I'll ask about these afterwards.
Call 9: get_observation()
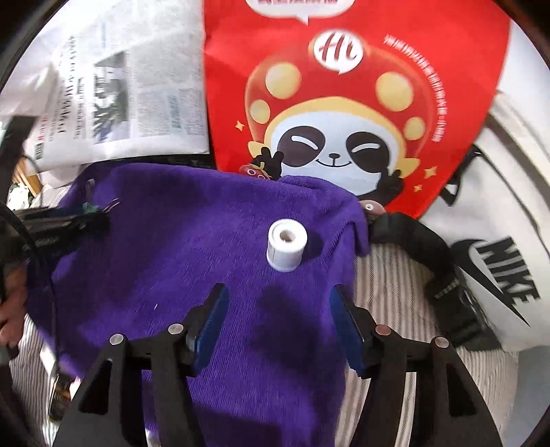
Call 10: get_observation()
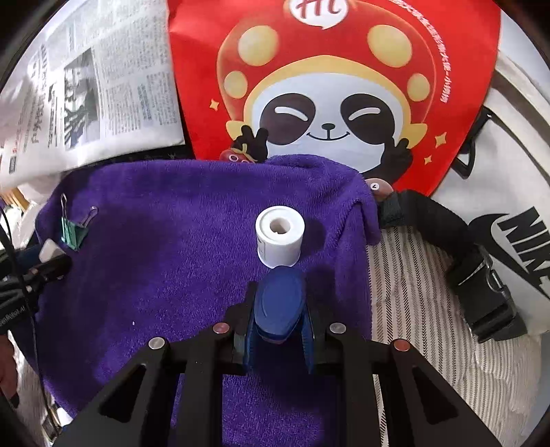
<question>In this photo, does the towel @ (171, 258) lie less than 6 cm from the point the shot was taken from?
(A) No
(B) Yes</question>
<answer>A</answer>
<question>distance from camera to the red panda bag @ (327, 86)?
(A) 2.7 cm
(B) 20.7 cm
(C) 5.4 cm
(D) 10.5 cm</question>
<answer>D</answer>
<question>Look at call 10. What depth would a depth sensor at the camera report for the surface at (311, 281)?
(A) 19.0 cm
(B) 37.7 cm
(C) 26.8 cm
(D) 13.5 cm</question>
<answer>D</answer>
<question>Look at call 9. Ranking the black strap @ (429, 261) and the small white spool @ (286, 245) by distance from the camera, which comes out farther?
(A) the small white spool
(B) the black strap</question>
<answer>B</answer>
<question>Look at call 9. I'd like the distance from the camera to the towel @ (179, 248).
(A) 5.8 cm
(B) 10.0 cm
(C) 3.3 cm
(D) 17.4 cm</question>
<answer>D</answer>
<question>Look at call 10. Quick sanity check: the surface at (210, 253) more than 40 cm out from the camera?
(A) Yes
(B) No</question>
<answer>B</answer>
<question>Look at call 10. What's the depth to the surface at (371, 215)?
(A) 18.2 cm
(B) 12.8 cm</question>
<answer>B</answer>
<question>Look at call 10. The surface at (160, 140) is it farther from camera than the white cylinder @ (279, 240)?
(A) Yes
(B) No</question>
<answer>A</answer>
